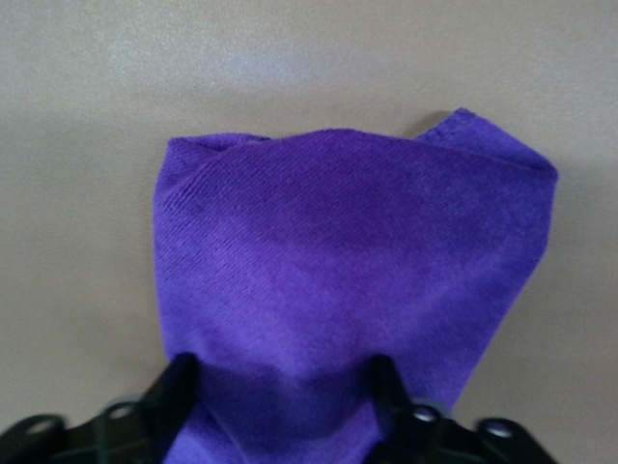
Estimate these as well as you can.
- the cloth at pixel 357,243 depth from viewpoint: 4.8 inches.
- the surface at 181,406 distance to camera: 5.4 inches.
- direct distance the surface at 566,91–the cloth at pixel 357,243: 3.4 inches.
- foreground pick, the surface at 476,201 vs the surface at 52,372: The surface at 476,201.
